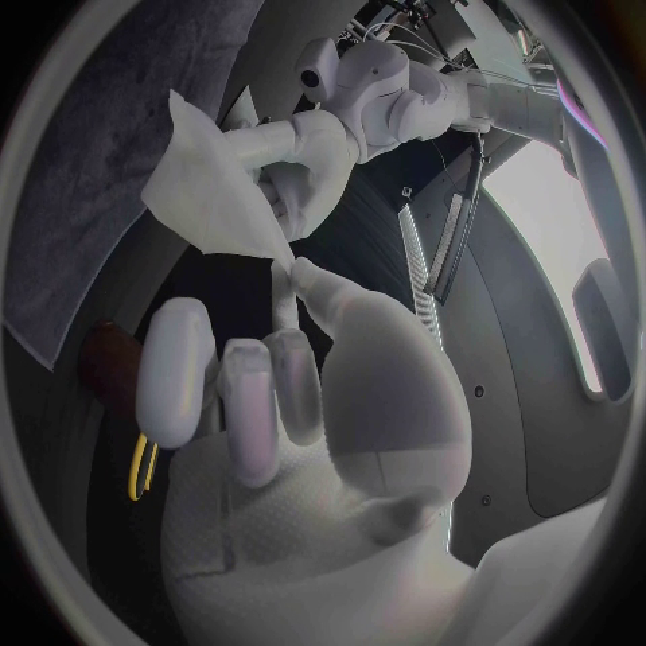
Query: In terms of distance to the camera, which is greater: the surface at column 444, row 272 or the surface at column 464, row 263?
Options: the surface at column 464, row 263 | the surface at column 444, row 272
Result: the surface at column 464, row 263
